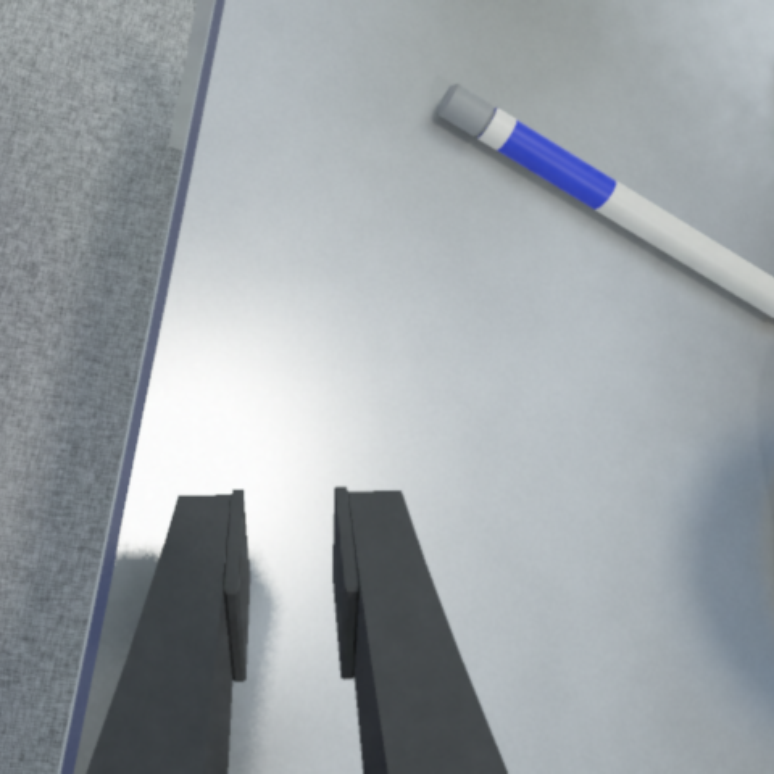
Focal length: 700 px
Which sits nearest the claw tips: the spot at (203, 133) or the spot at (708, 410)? Nearer: the spot at (203, 133)
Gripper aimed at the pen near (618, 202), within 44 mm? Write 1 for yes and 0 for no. 0
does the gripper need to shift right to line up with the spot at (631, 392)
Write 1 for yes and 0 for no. 1
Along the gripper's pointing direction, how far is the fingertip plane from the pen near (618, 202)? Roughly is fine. 93 mm from the fingertips.
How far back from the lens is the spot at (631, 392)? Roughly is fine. Somewhere near 156 mm.
